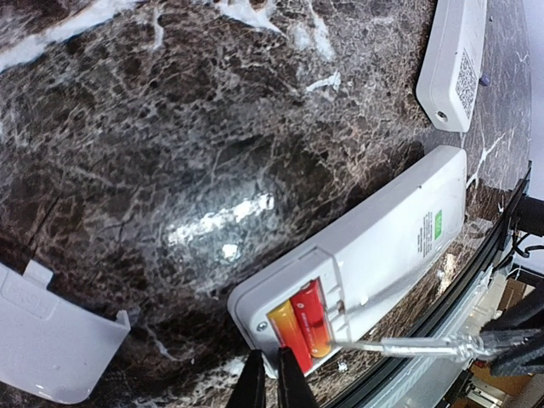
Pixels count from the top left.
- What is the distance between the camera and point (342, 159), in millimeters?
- Roughly 104 millimeters.
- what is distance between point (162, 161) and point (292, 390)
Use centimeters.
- It comes to 6.7 centimeters.
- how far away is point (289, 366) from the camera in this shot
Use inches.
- About 3.0 inches.
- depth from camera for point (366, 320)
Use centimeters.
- That's 11.2 centimeters.
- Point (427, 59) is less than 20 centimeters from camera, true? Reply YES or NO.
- YES.
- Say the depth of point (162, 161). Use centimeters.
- Estimated at 6.9 centimeters.
